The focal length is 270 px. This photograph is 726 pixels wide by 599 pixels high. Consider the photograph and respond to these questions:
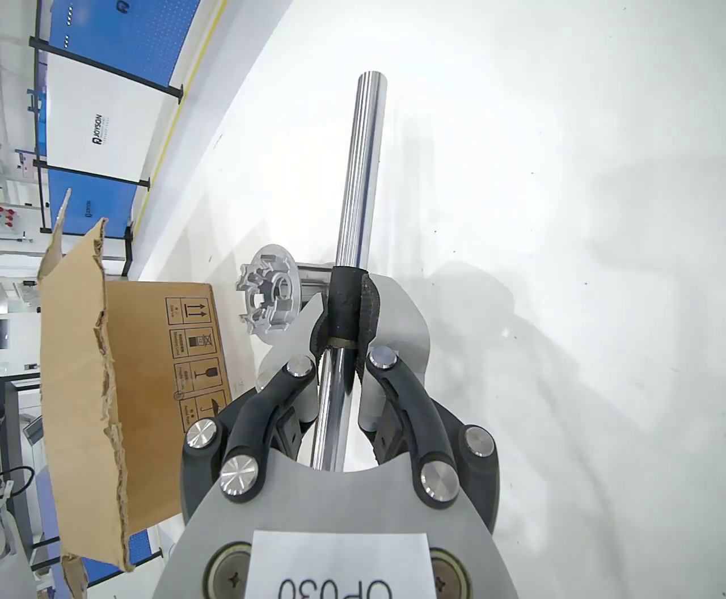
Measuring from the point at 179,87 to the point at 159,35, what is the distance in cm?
47.8

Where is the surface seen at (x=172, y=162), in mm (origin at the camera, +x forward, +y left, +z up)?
(2650, 1705, 1280)

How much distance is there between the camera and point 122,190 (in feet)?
11.143

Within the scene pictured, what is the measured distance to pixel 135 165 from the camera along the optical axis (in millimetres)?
3142

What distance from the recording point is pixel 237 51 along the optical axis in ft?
5.583

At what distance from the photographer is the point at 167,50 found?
215.4 cm

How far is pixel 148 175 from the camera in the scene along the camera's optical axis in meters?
3.317

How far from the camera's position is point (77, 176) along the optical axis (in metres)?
2.991

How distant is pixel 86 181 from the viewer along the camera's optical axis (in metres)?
3.103

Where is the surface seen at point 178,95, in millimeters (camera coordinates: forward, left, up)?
(2511, 1587, 1883)

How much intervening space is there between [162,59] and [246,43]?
3.998ft

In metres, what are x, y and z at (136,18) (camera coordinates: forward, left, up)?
(1.868, 1.581, 2.100)

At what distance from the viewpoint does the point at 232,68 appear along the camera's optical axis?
173.9 cm

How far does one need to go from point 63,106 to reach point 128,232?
2.087 m

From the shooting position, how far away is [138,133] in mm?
2782
